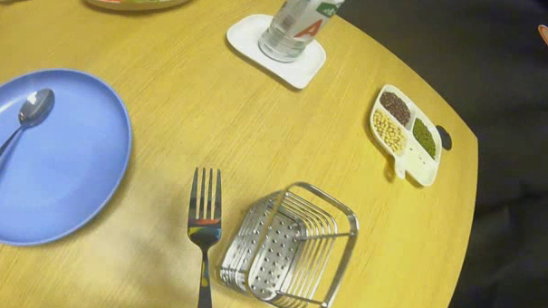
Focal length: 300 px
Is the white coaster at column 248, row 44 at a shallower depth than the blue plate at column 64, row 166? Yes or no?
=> no
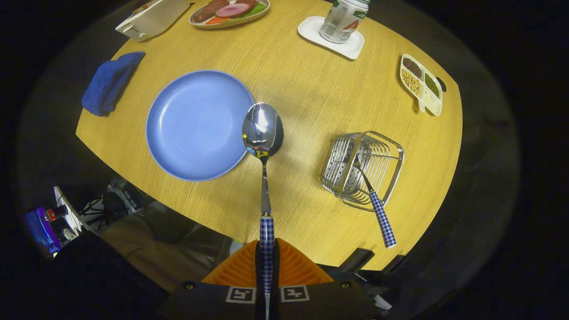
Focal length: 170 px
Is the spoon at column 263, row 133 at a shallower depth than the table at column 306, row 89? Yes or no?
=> yes
